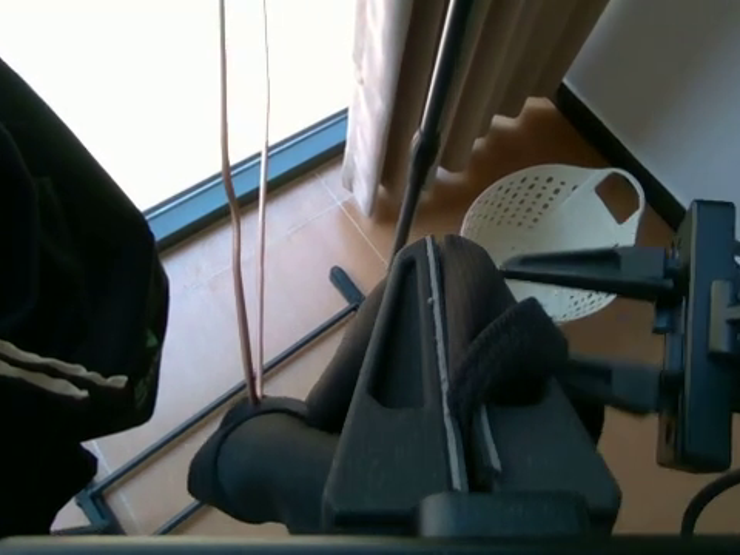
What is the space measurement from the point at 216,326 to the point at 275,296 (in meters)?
0.16

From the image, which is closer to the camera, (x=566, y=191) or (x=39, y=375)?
(x=39, y=375)

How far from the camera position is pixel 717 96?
3.850 feet

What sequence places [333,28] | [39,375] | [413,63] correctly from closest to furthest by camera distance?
[39,375]
[413,63]
[333,28]

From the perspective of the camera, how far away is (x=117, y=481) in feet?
3.67

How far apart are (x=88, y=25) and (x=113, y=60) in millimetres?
94

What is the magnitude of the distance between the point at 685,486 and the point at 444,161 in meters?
1.03

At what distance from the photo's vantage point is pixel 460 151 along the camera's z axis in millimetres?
1355

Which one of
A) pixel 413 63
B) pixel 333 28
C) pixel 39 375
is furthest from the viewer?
pixel 333 28

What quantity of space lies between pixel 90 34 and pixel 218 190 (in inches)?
17.60

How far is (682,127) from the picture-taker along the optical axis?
4.226ft

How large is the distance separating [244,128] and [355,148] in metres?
0.36

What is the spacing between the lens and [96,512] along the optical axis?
107.5 centimetres

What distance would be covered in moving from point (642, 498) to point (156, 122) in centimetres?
151.9

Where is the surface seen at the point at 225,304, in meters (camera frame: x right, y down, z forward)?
(-0.363, 0.068, 1.297)

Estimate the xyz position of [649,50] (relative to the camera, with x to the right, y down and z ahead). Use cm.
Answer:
(72.9, -59.4, 125.8)

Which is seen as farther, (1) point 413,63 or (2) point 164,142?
(2) point 164,142

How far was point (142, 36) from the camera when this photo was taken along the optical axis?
3.627 feet

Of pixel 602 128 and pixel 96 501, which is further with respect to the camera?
pixel 602 128

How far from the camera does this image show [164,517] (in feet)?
3.59

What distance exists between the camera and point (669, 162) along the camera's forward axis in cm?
137.1

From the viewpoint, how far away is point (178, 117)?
1.33m

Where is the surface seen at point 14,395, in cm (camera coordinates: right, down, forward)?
(-24.7, 8.2, 36.5)
